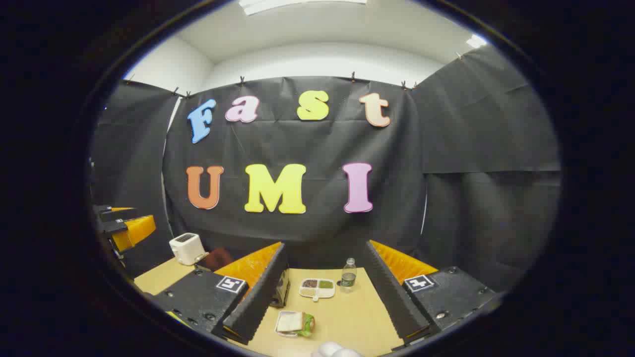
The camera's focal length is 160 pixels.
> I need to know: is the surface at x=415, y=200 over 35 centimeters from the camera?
Yep
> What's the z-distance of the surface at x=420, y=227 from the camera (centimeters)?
79.2 centimeters
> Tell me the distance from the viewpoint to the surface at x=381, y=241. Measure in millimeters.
824 millimeters
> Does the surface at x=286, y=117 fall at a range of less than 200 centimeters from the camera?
Yep
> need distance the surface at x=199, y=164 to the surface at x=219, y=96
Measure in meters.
0.599 meters
